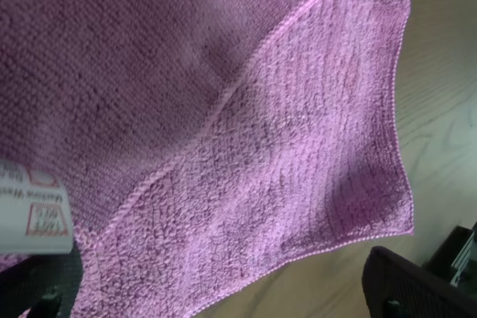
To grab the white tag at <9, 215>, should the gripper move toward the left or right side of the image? left
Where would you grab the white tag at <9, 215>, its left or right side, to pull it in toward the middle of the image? right
